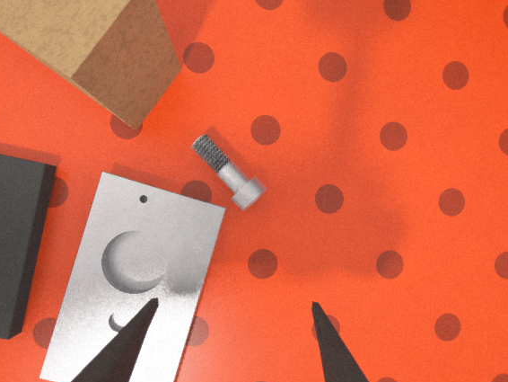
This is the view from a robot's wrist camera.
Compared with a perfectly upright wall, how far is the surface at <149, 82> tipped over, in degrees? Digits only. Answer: 0
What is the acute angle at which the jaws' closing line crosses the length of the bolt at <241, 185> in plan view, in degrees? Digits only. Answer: 45
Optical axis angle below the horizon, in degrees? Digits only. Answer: 85
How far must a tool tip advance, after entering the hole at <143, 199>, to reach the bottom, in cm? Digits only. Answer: 0.8
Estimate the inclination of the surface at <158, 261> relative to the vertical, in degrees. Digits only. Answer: 90
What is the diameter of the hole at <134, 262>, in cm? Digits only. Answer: 3.4
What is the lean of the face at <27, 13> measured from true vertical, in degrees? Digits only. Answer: 60
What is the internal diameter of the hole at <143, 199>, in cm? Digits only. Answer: 0.4
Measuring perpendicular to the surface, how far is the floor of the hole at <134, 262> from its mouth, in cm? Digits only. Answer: 0.8
